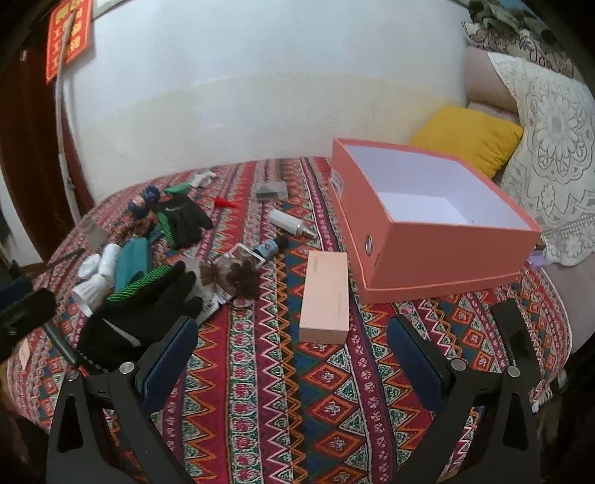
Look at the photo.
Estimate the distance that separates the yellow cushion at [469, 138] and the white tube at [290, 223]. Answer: About 67.4 cm.
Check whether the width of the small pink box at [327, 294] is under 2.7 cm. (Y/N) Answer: N.
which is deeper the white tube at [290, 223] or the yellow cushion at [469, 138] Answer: The yellow cushion.
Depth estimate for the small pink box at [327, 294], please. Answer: About 26.1 cm.
